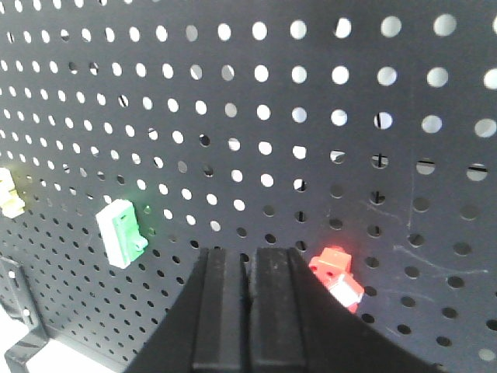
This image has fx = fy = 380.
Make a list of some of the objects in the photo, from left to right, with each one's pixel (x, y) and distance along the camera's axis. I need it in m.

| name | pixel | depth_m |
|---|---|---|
| black metal bracket | [17, 357] | 0.376 |
| green block | [118, 225] | 0.220 |
| black perforated panel | [137, 137] | 0.210 |
| black metal bracket | [283, 320] | 0.076 |
| red block | [333, 266] | 0.175 |

